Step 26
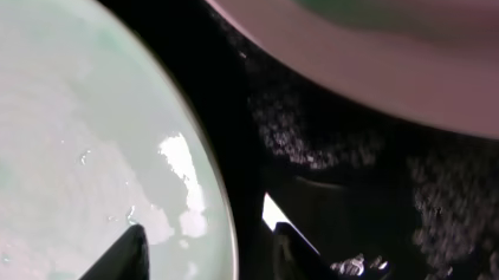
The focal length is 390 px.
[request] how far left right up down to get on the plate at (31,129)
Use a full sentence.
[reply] The end effector points straight at the plate at (31,129) after shifting 64 mm to the left and 8 mm up.
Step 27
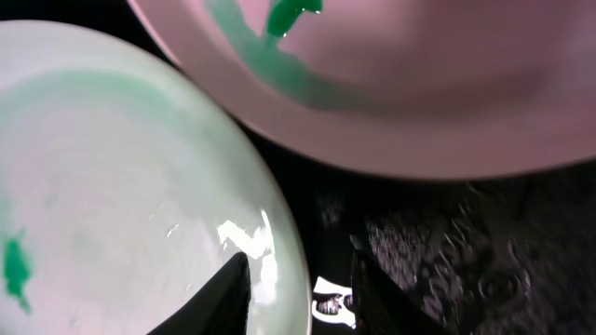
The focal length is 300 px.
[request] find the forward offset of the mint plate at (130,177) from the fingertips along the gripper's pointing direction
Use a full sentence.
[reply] For the fingertips to be even with the mint plate at (130,177), the arm must advance 37 mm.
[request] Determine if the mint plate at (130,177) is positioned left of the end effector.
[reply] yes
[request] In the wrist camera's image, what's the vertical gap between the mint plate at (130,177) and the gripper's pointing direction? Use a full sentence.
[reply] According to the wrist camera, the mint plate at (130,177) sits relative to the claw's center line at 16 mm up.
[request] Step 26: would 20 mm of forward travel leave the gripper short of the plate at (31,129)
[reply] yes
